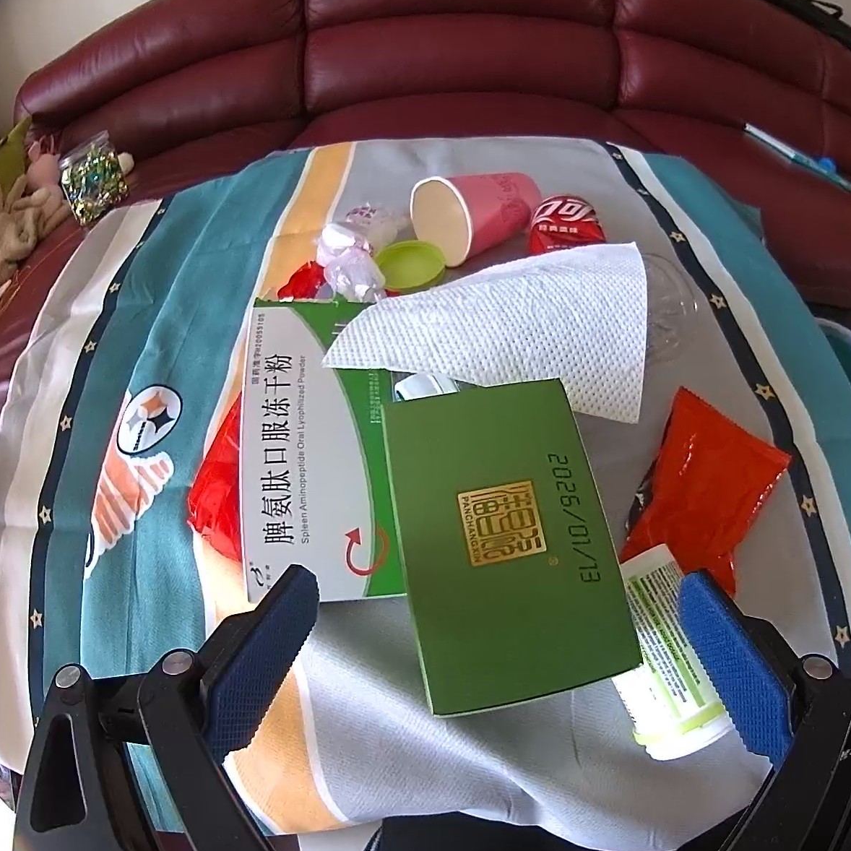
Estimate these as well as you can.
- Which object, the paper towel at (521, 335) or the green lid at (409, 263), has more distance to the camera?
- The green lid
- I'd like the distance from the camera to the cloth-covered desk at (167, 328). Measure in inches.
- 11.0 in
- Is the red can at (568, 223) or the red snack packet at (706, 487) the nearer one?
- The red snack packet
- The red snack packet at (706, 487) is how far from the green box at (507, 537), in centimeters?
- 15.3 cm
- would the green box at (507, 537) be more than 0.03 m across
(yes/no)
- Yes
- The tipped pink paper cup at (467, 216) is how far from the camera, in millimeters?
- 269 mm
